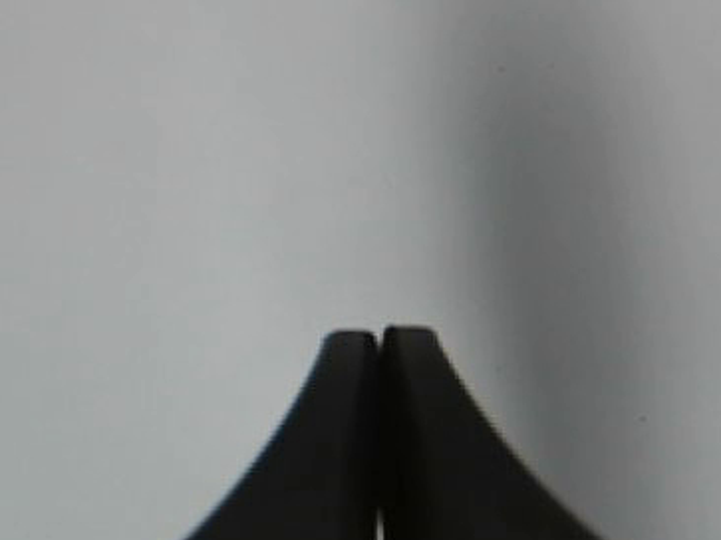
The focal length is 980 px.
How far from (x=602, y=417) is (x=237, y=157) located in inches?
6.13

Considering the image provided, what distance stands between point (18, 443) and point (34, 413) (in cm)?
1.2

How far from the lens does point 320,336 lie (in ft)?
1.148

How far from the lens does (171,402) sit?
0.356 meters

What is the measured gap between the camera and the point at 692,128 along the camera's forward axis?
33.5 centimetres

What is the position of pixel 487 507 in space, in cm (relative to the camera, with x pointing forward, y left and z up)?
(8.2, -1.0, -1.9)

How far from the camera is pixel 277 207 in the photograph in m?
0.348

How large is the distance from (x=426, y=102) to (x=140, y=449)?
0.519 feet

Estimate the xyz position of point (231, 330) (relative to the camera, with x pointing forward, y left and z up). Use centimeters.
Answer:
(35.2, 4.6, -2.1)

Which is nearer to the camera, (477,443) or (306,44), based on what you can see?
(477,443)

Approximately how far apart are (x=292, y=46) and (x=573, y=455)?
172 millimetres

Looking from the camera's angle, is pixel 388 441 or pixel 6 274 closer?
pixel 388 441

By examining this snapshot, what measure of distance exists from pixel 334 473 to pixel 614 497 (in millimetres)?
280

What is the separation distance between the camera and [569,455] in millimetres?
346

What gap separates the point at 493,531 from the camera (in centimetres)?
7.8

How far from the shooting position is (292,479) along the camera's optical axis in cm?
8.6

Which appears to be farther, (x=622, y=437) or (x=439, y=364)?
(x=622, y=437)

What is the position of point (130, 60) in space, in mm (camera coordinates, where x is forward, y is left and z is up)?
(350, 84, 76)

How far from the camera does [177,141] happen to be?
0.350 meters

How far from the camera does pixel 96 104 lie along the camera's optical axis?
352 millimetres

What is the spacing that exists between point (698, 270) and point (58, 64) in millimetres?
238
